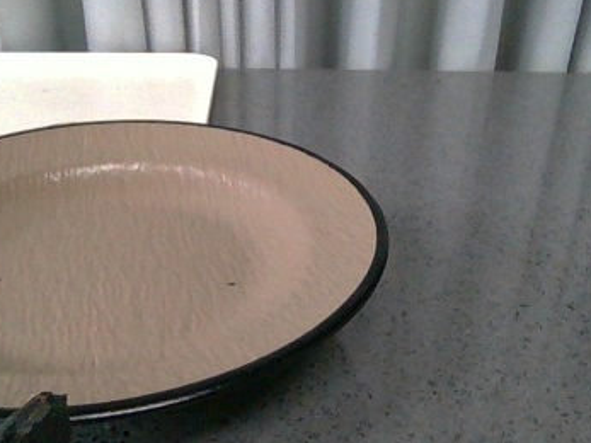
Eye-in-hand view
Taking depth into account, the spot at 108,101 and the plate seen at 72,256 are 30 cm apart.
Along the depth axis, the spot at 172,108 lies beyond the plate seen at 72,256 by 26 cm.
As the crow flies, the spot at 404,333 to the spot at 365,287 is 6 cm.
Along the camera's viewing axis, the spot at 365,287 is 23 cm out.
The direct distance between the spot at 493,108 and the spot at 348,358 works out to 39 cm.
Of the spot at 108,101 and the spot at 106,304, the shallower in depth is the spot at 106,304.
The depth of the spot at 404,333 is 29 cm.
